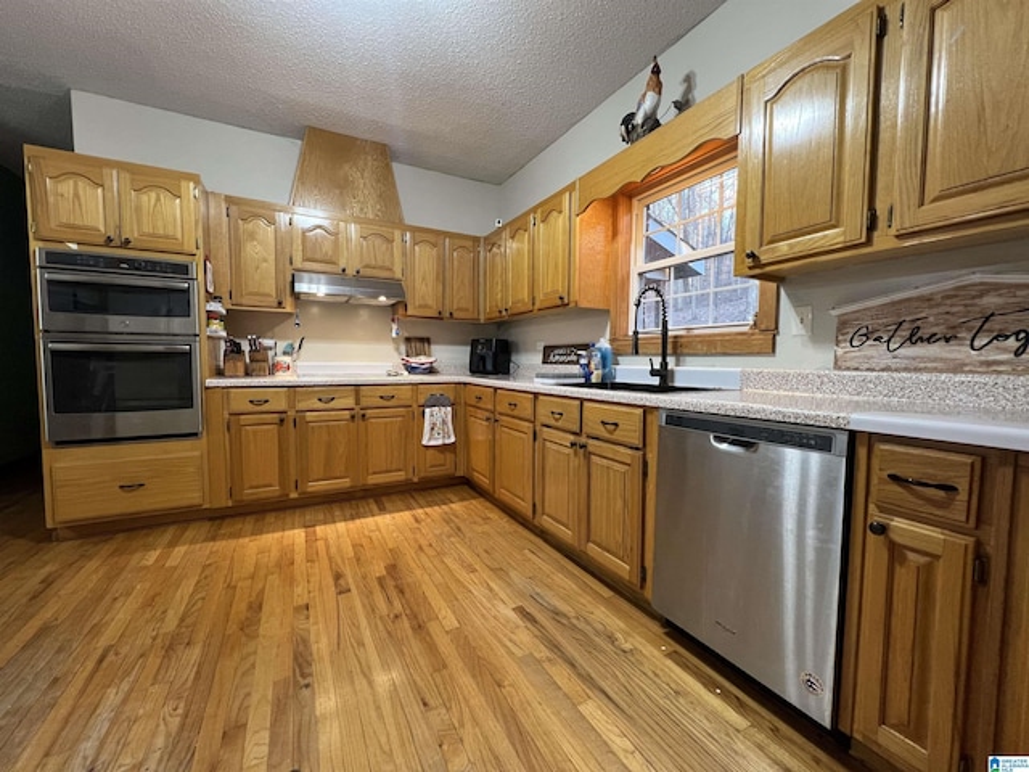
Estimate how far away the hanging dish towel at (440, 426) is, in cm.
328.3
